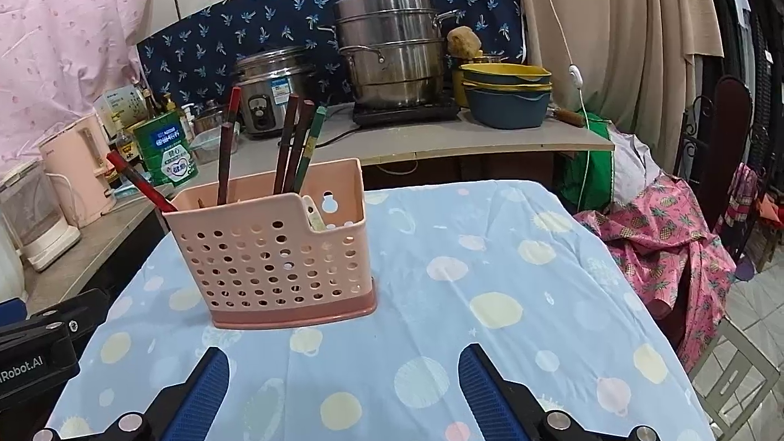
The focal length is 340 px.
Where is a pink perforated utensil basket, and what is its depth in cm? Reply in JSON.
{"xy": [263, 270], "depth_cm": 31.5}
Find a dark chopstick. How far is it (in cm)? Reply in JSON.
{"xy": [293, 98], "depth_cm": 22.4}
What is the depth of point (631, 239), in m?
0.632
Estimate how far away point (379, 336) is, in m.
0.322
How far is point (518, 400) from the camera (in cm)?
7.4
